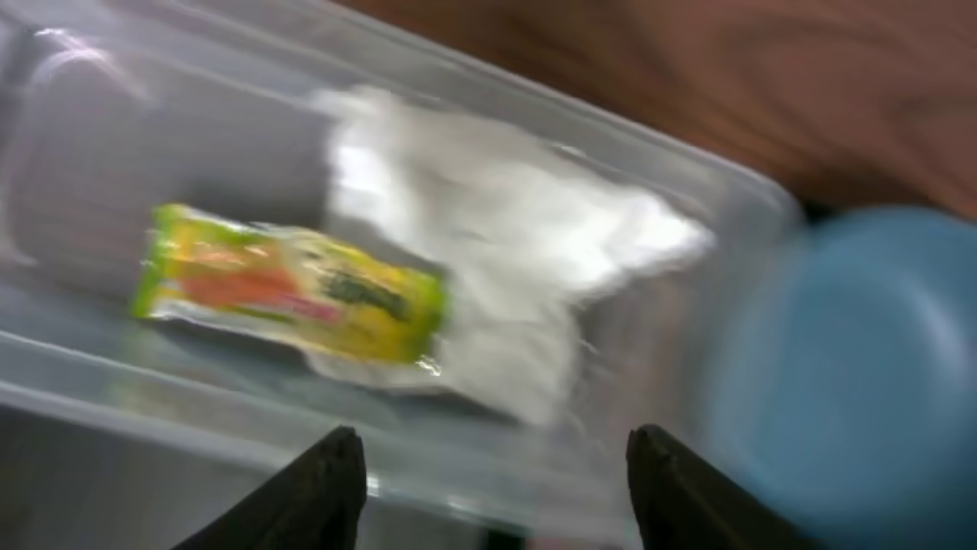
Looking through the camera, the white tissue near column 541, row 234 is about 22.8 cm away.
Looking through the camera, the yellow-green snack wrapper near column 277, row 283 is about 21.5 cm away.
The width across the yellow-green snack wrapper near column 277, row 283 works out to 4.9 cm.
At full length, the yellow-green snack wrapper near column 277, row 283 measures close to 12.7 cm.
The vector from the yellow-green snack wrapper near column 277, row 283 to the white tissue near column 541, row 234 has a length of 11.9 cm.
